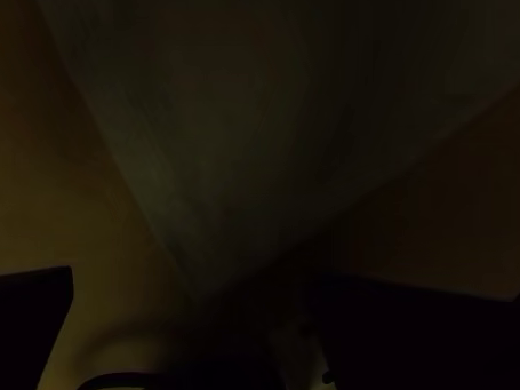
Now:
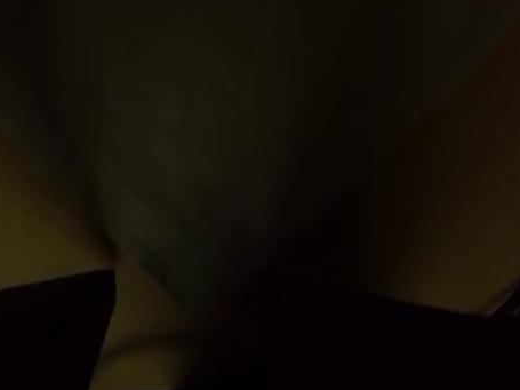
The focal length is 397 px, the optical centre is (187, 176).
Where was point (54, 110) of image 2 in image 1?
[140, 115]
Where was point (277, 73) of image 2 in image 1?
[290, 130]
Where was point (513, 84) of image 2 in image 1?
[455, 172]
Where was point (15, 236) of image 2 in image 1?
[73, 202]
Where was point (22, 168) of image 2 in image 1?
[101, 150]
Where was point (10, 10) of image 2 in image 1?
[132, 39]
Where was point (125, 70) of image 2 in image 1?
[196, 102]
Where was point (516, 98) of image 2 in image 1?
[455, 184]
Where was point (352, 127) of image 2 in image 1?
[332, 178]
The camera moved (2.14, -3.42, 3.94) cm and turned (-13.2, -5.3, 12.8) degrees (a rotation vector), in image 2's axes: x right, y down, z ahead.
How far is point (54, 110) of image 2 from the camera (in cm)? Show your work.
Match in image 1: (140, 115)
Lens distortion: too large to triangulate
Depth ≈ 9.6 cm
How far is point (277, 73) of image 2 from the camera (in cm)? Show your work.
Match in image 1: (290, 130)
Lens distortion: small
Corrected for the turn = (290, 130) rotated by (13.2, 5.3, -12.8) degrees = (313, 2)
Disparity in y = 2 − 73 = -71 px
Pixels from centre = 2 − 176 = -174 px
Depth = (focal length × move down − pixels from centre × move ahead) / disparity = (397 × (-3.42) − (-174) × 3.94) / (-71) = (-1357.74 − (-685.56)) / (-71) = -672.18 / (-71) = 9.5 cm
